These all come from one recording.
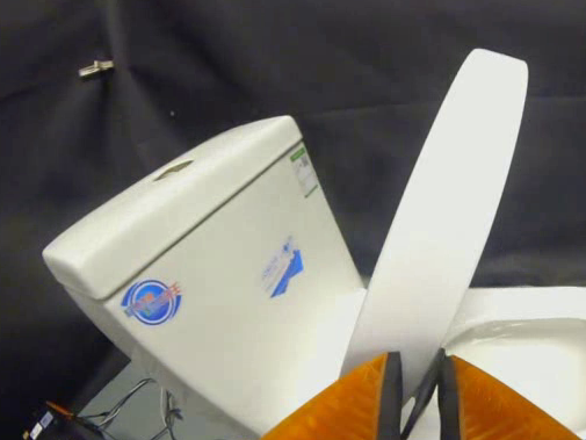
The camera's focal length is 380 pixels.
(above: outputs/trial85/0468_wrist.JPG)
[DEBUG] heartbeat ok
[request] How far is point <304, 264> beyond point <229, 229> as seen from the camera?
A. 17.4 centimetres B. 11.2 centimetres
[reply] B. 11.2 centimetres
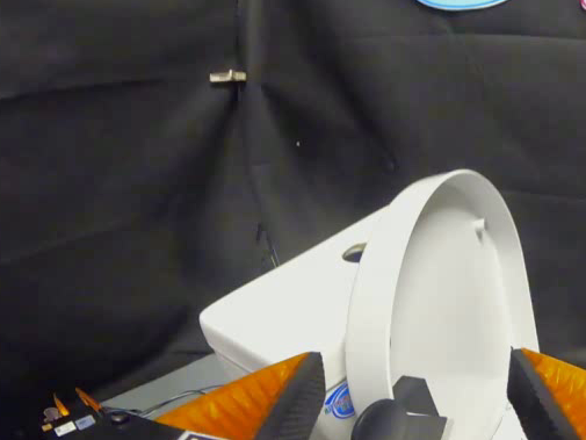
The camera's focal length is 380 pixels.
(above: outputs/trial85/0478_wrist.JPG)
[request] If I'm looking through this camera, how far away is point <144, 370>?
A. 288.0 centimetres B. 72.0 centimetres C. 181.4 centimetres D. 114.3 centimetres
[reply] D. 114.3 centimetres
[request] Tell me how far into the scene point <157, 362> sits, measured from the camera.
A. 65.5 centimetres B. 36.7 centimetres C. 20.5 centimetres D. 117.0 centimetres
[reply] D. 117.0 centimetres
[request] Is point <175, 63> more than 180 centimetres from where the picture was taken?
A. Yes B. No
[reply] B. No
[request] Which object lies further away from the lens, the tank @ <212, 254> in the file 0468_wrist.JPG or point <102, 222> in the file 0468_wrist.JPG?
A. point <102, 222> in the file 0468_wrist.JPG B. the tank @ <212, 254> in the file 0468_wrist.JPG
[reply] B. the tank @ <212, 254> in the file 0468_wrist.JPG
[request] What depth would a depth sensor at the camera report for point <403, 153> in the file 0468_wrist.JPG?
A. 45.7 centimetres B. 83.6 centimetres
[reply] B. 83.6 centimetres
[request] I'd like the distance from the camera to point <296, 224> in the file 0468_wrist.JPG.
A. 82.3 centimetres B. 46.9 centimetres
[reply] B. 46.9 centimetres
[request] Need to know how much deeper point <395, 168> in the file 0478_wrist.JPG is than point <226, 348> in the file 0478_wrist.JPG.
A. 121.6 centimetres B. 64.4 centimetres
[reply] B. 64.4 centimetres
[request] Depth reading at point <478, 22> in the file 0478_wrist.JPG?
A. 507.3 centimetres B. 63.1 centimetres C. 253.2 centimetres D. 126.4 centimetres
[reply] B. 63.1 centimetres
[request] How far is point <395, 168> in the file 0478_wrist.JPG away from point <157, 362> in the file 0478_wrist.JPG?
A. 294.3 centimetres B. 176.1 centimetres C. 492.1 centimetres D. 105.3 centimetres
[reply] D. 105.3 centimetres
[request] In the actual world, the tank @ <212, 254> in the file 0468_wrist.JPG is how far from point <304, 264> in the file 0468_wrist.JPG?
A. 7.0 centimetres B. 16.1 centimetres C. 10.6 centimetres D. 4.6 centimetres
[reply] B. 16.1 centimetres
